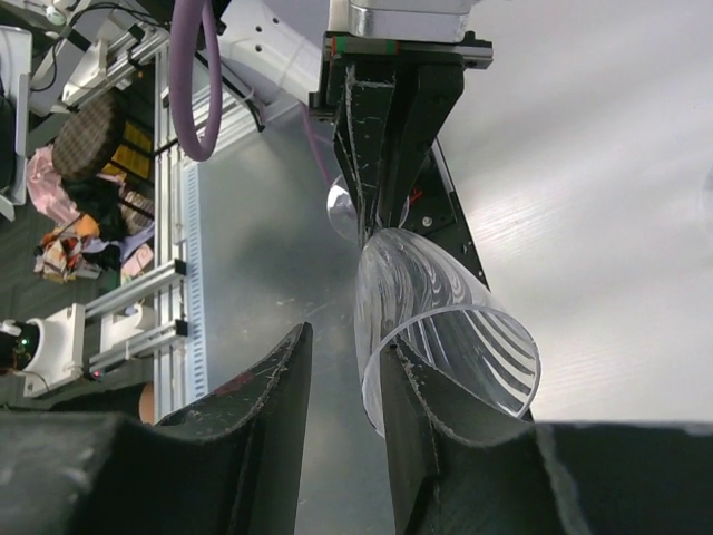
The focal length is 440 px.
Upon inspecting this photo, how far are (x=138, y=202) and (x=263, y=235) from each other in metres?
1.723

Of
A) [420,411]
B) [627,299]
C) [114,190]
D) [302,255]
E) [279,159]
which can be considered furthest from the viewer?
[114,190]

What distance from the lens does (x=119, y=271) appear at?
2.223 metres

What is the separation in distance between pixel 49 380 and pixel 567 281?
2.962 feet

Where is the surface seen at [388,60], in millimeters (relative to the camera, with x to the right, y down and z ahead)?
(14, -94, 193)

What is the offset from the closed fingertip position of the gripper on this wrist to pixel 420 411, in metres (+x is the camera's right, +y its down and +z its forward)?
(0.015, 0.005, -0.072)

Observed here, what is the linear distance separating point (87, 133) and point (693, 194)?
1692 mm

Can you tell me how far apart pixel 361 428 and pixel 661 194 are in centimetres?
44.8

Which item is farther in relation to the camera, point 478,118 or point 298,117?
point 298,117

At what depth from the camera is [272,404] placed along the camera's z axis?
0.080 m

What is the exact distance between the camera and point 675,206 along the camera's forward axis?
1.546 ft

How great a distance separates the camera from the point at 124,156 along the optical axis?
2.088m

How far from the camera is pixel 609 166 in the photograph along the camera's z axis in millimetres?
516

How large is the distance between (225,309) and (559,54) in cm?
63.1

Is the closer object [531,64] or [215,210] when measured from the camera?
[531,64]

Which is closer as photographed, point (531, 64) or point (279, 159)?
point (531, 64)

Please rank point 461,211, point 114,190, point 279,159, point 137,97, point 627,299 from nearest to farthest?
point 627,299 < point 461,211 < point 279,159 < point 137,97 < point 114,190

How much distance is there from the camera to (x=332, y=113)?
10.47 inches

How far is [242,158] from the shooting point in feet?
2.722

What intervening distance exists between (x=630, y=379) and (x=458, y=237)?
25.1cm

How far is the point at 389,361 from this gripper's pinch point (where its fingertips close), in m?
0.041

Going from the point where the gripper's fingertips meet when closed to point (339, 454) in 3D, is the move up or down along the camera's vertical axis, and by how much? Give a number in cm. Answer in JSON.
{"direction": "down", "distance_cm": 21.7}

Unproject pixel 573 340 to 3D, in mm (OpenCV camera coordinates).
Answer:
(240, 77, 480)

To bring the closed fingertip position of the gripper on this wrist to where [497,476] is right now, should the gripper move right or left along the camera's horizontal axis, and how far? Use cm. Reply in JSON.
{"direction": "right", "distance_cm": 1.7}

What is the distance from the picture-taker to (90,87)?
1140 millimetres

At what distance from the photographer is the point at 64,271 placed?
2251 millimetres

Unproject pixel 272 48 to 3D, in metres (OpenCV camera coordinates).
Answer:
(-0.090, -0.237, 0.461)
